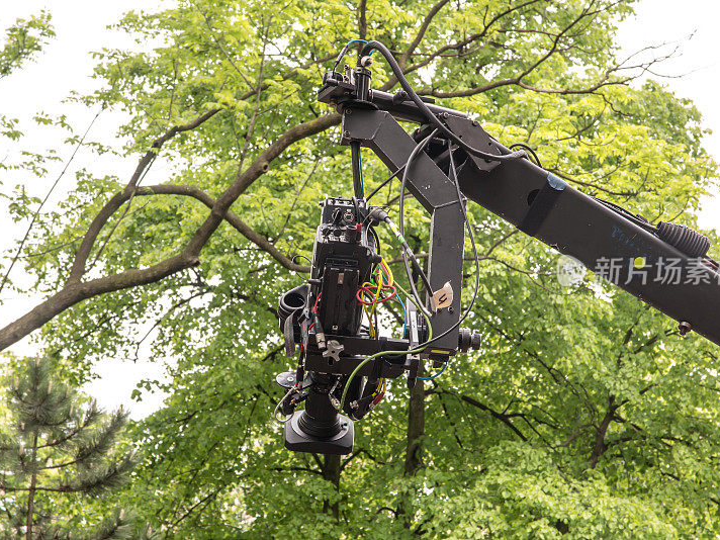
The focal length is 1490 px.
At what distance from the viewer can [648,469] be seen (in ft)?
84.7

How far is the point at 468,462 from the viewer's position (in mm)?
26215

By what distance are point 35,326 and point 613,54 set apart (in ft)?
58.4

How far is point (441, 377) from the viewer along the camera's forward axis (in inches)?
1118

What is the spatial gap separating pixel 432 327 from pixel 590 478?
17.4m

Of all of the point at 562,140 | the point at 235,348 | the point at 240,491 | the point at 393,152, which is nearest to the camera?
the point at 393,152

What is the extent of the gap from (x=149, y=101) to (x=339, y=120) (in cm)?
668

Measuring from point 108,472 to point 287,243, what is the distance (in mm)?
5644

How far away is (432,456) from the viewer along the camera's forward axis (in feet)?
92.0

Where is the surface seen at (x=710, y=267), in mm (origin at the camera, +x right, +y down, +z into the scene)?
(2025, -15, 8596)

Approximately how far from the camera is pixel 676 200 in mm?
25240

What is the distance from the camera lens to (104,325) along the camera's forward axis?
2865 centimetres

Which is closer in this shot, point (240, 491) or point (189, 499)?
point (189, 499)

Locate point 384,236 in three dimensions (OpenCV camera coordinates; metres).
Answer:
(0.40, -0.54, 23.92)

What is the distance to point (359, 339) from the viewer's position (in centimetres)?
718

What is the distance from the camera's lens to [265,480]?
2713cm

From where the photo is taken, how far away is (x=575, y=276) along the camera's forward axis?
22.4 m

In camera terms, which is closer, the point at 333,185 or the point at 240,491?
the point at 333,185

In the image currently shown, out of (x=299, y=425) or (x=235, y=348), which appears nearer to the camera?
(x=299, y=425)

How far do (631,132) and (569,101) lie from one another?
17.4ft

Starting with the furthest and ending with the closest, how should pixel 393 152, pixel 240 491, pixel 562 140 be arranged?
pixel 240 491 > pixel 562 140 > pixel 393 152

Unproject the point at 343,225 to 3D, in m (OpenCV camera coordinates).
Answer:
(-0.08, -0.22, 7.40)

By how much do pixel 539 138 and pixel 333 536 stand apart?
24.0 feet
